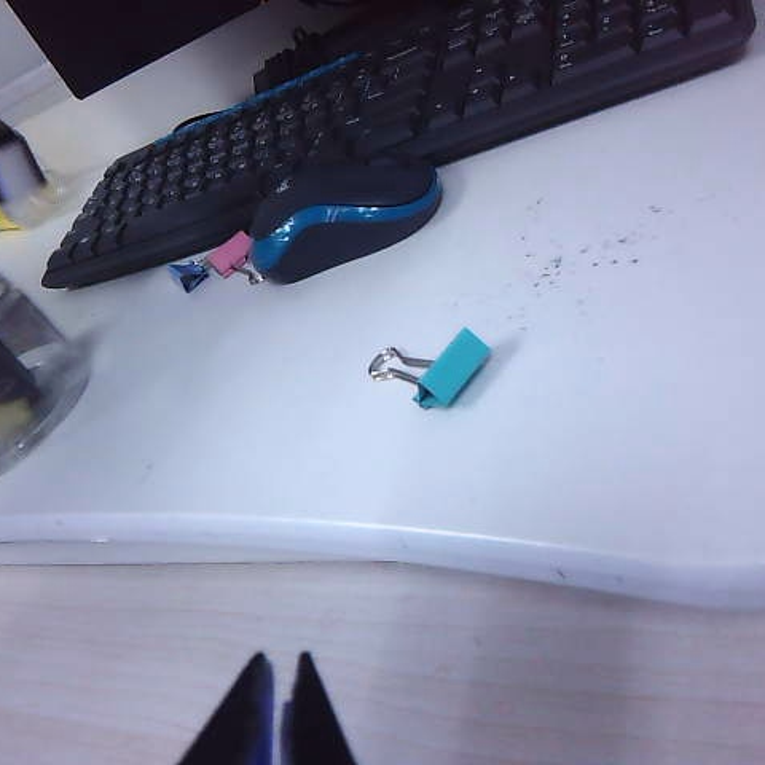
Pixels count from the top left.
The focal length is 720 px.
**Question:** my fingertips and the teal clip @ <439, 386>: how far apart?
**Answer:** 14.3 cm.

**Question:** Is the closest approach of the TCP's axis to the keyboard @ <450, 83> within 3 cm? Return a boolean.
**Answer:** False

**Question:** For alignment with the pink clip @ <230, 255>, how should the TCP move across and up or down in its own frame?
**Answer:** Left 6.7 cm and down 7.0 cm.

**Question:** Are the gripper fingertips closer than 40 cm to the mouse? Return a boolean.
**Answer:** True

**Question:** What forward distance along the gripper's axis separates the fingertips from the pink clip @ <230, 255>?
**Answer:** 31.6 cm.

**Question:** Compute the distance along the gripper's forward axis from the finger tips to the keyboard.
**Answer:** 34.2 cm.

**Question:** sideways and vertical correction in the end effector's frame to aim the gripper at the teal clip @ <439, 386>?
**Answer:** Right 3.3 cm and down 4.0 cm.

